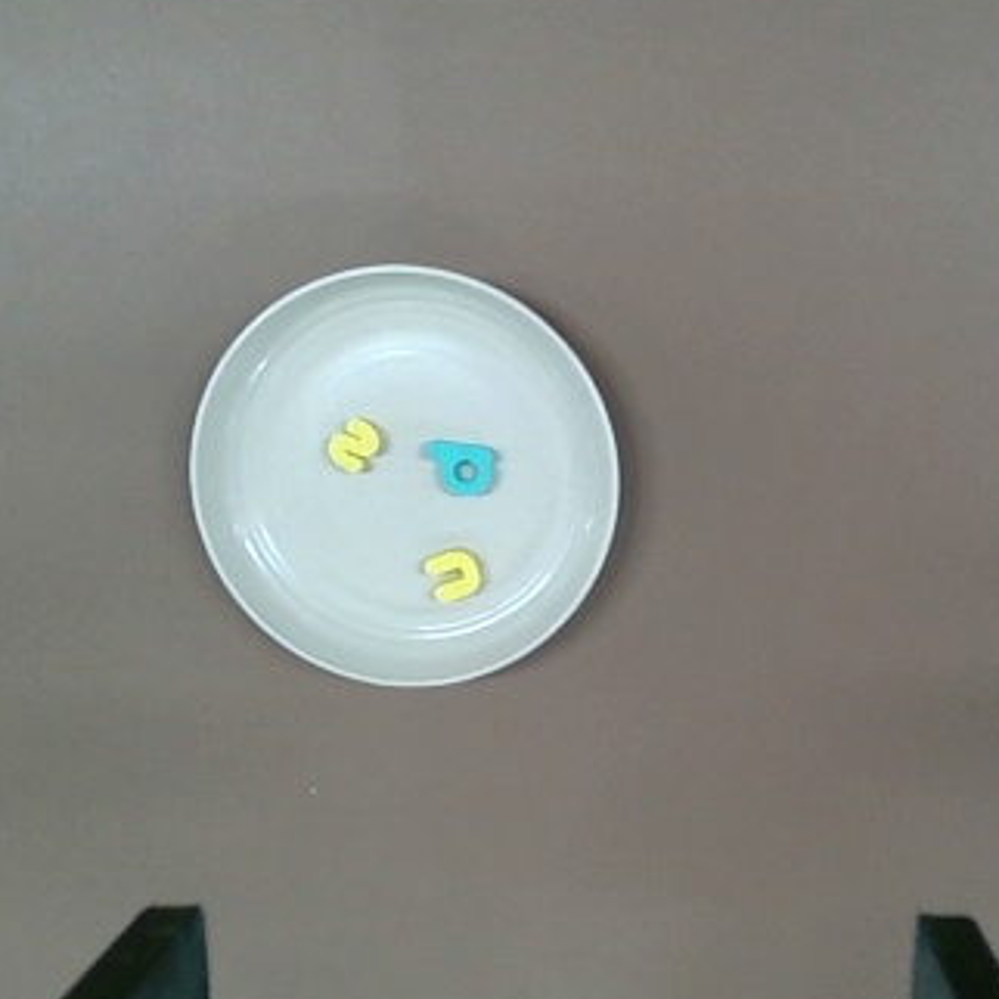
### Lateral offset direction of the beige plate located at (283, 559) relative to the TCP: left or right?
Left.

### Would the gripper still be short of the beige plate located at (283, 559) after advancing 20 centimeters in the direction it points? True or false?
True.

